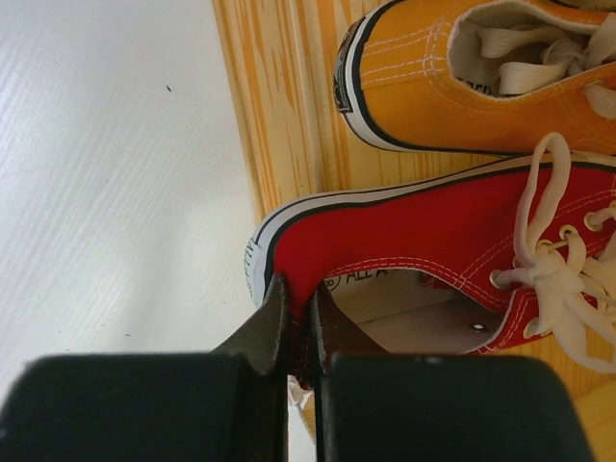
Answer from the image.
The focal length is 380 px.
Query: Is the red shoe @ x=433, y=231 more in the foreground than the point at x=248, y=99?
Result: yes
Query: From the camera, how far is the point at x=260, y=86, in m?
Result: ~0.299 metres
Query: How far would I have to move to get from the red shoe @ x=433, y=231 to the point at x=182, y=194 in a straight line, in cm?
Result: ~22.1 centimetres
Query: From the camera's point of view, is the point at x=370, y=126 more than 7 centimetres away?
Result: yes
